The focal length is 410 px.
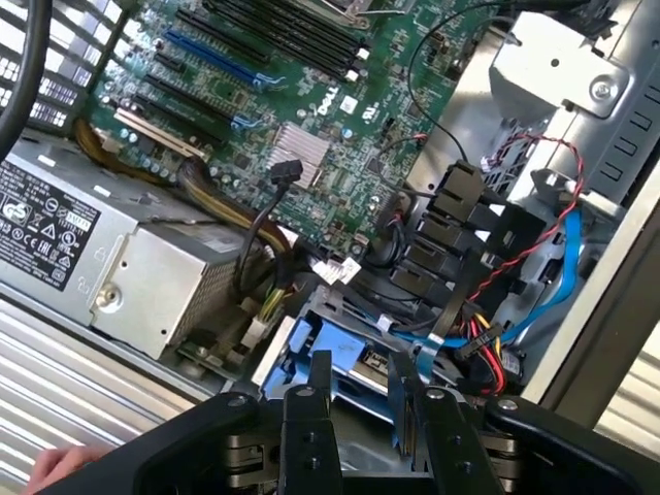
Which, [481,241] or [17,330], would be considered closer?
[481,241]

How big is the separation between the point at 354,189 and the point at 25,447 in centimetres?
42.4

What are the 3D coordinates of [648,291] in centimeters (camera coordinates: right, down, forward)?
(16.6, 2.1, 20.9)

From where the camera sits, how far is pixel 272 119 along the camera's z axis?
1.187 feet

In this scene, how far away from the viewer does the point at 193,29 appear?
1.168 ft

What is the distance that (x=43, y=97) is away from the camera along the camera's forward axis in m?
0.320

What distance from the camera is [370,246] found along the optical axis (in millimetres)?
369

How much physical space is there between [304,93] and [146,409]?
345mm

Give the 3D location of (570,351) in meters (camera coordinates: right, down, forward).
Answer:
(0.129, 0.053, 0.215)

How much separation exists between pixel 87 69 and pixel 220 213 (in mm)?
199

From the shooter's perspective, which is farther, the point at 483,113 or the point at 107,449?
the point at 107,449

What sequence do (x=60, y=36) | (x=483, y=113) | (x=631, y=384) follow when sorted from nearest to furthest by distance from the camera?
(x=60, y=36) → (x=483, y=113) → (x=631, y=384)

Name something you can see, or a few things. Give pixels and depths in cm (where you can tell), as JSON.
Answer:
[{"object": "disk", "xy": [356, 381], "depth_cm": 25.3}, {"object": "blue ribbon cable", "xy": [570, 259]}]

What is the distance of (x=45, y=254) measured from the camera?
0.727ft

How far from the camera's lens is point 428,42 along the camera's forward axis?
0.351m

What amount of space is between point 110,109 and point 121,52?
0.052 meters

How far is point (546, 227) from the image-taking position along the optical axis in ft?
0.907

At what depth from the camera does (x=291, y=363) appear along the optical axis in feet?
0.807
